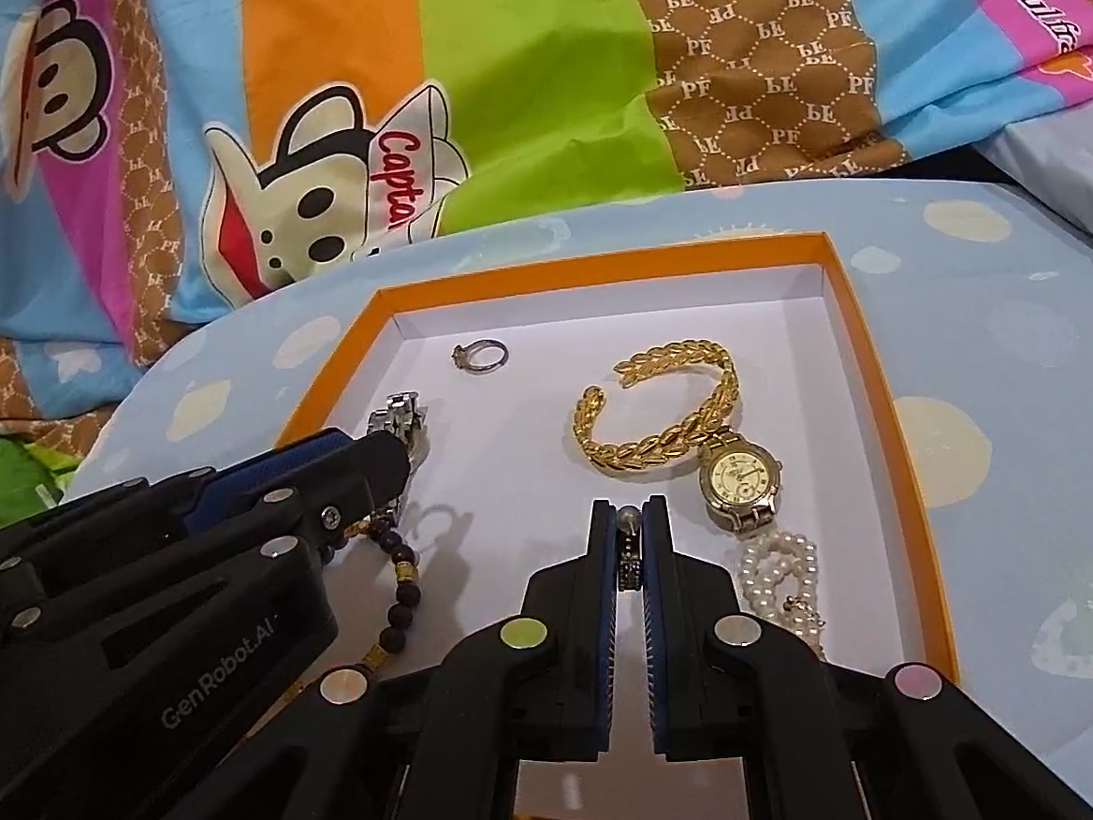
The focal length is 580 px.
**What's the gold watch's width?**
0.9 inches

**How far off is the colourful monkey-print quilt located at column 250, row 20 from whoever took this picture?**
Around 11.2 inches.

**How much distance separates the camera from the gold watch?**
6.3 inches, roughly.

